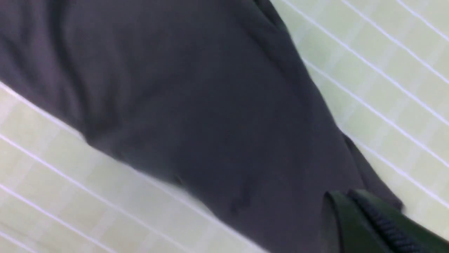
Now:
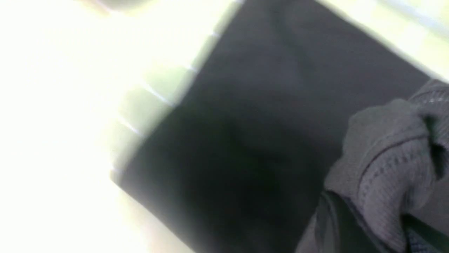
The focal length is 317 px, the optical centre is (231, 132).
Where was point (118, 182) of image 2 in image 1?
out of view
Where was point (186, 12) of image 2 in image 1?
out of view
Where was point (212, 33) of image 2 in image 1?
out of view
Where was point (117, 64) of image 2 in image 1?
out of view
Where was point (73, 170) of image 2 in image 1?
out of view
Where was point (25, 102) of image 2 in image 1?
out of view
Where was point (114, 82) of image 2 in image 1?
out of view
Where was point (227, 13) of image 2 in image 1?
out of view
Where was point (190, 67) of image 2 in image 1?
out of view
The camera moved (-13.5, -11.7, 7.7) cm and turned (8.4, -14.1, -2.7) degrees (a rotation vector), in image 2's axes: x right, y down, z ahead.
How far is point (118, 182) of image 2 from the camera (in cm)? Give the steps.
Same point in image 1: out of view, so can't triangulate
Estimated depth: about 29.2 cm
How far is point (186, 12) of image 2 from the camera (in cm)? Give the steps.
Same point in image 1: out of view, so can't triangulate
Estimated depth: about 30.8 cm
